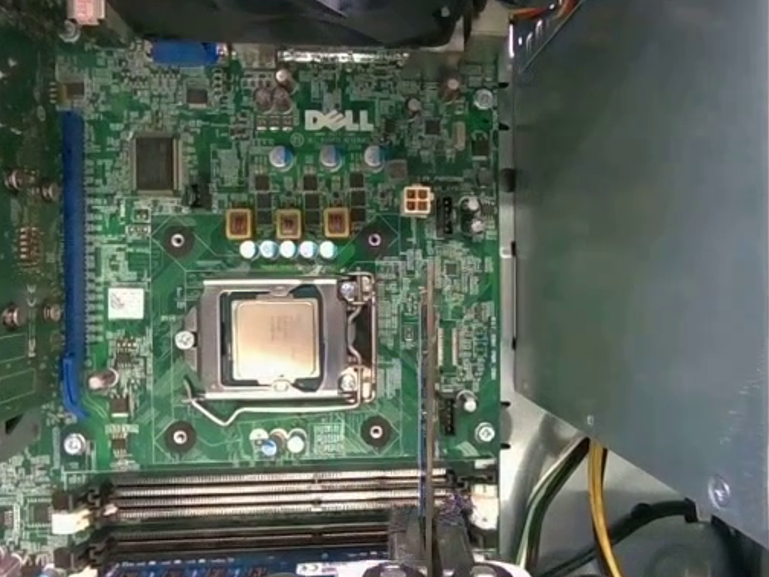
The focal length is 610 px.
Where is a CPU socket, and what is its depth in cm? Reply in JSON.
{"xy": [276, 339], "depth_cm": 22.8}
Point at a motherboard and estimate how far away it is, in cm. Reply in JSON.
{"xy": [218, 353], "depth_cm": 22.7}
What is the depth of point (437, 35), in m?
0.18
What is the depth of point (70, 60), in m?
0.23
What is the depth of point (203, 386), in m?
0.23
